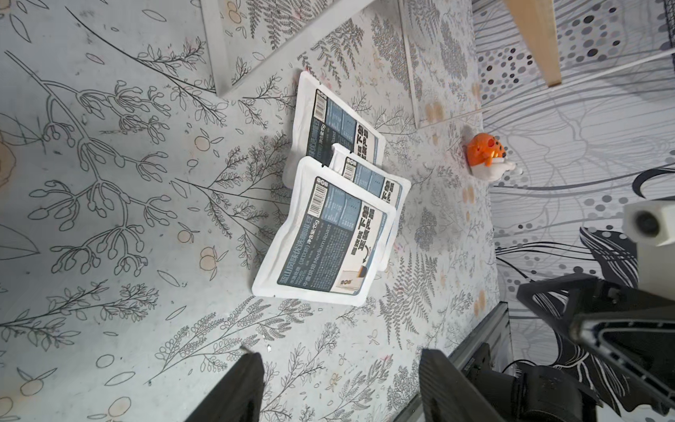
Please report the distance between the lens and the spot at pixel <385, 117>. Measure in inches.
13.1 inches.
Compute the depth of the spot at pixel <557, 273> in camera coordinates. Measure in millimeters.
626 millimeters.
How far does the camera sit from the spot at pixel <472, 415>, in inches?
2.4 inches.
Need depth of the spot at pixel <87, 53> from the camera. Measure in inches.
5.2 inches.
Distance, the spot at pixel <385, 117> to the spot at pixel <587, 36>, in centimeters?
59.1 centimeters.
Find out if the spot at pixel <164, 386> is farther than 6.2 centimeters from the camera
Yes.
